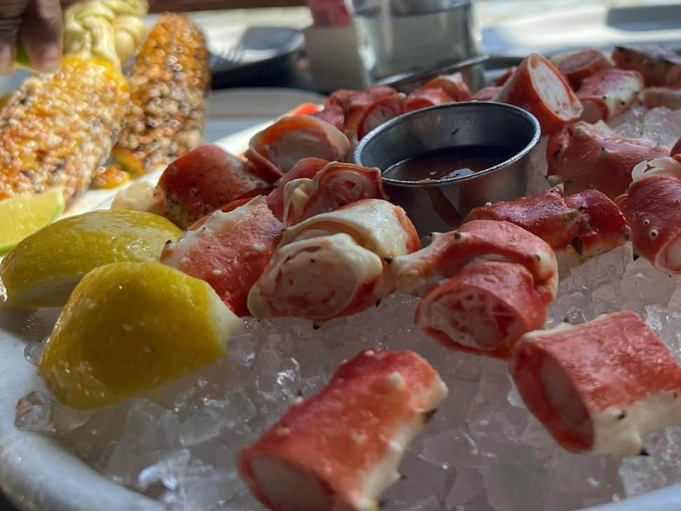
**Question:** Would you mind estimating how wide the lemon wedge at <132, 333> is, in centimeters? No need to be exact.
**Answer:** Close to 4cm.

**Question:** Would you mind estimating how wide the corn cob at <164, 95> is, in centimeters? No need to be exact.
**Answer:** Close to 4cm.

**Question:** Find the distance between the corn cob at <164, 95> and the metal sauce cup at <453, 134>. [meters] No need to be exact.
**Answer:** ~0.21m

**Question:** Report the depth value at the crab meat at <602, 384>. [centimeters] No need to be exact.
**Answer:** About 29cm from the camera.

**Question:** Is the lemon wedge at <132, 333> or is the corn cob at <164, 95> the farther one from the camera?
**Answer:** The corn cob is further.

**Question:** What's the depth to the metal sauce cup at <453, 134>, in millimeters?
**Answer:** The depth is 399mm.

